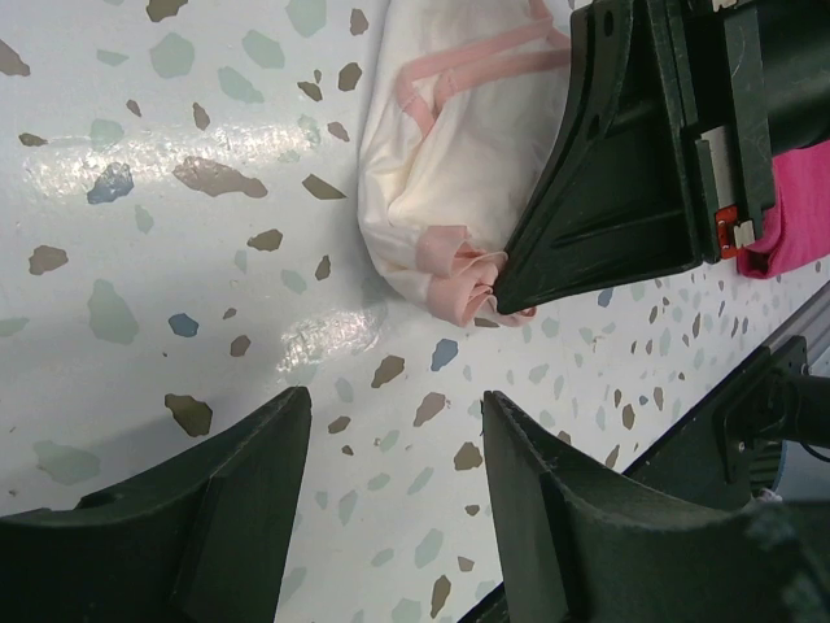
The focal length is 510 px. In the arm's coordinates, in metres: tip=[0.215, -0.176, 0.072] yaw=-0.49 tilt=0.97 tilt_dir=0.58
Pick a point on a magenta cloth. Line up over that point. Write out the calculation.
Magenta cloth: pixel (796, 226)
Where the gripper would land: (307, 372)
Error right in the picture ≈ 0.411 m
Error up in the picture ≈ 0.091 m
Picture right, in the arm's axes = (cos(yaw), sin(yaw)) = (cos(-0.49), sin(-0.49)) = (0.882, -0.471)
Picture up, in the arm's axes = (-sin(yaw), cos(yaw)) = (0.471, 0.882)
Move = error right * picture right + error up * picture up = 0.411 * (0.882, -0.471) + 0.091 * (0.471, 0.882) = (0.405, -0.113) m
Goal = tip + move = (0.215, -0.176) + (0.405, -0.113) = (0.620, -0.289) m
Length of the move = sqrt(0.405^2 + (-0.113)^2) = 0.420 m
Lined up already (within 0.02 m)? 0.420 >= 0.02, so no
